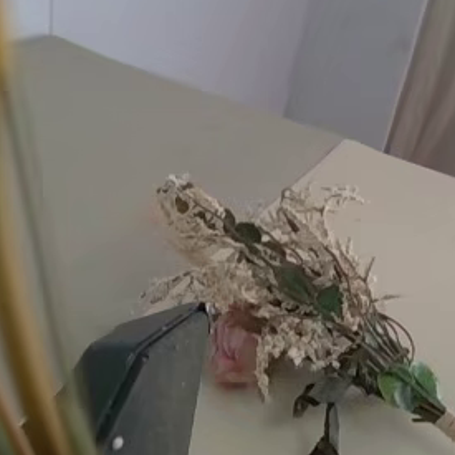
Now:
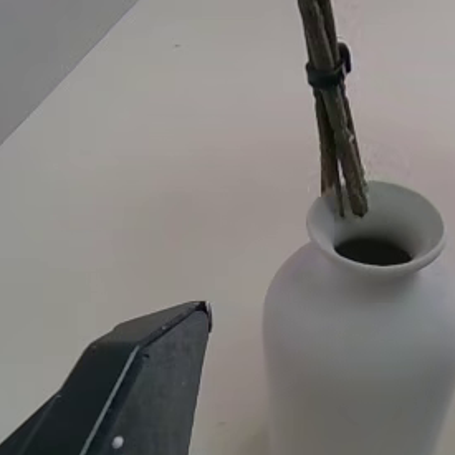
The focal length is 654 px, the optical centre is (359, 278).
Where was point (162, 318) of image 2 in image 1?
on the gripper
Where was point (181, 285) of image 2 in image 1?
out of view
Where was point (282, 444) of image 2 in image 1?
out of view
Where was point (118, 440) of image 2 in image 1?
on the gripper
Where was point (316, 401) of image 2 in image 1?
out of view
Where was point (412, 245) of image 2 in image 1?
out of view
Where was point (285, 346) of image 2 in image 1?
out of view
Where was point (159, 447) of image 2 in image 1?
on the gripper
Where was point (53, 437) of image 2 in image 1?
on the gripper
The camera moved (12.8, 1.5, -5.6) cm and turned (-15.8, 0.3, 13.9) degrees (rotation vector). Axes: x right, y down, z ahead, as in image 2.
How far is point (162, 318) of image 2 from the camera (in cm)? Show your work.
In image 1: it moves with the camera, so can't triangulate
Depth by eye ≈ 9.1 cm
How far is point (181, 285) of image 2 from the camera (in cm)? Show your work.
In image 1: out of view, so can't triangulate
Depth by eye ≈ 36.8 cm
